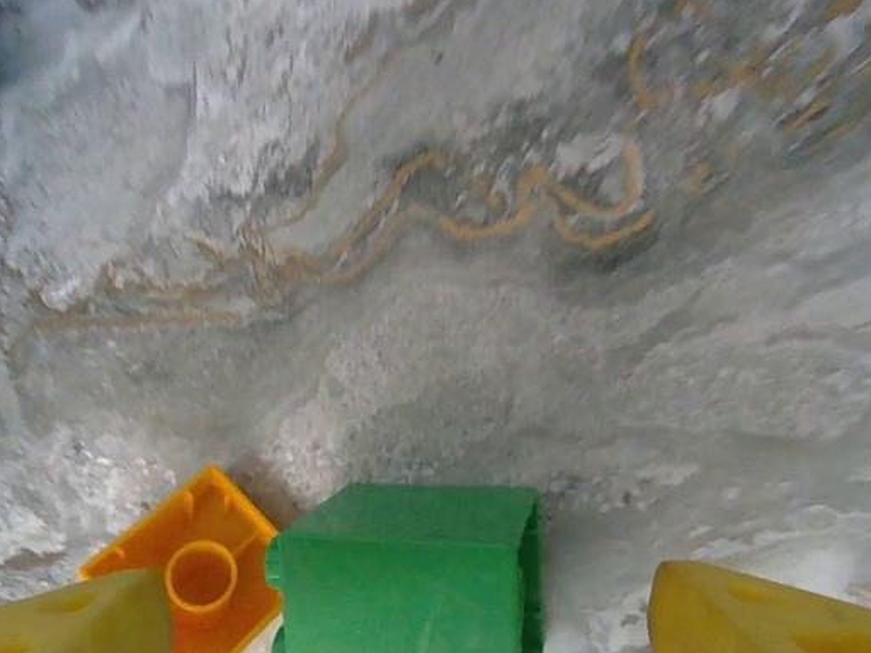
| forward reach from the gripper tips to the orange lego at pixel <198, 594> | 1.1 in |
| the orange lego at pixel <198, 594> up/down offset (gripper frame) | Down 1.1 in |
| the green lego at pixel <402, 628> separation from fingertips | 0.4 in |
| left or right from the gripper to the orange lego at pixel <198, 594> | Left |
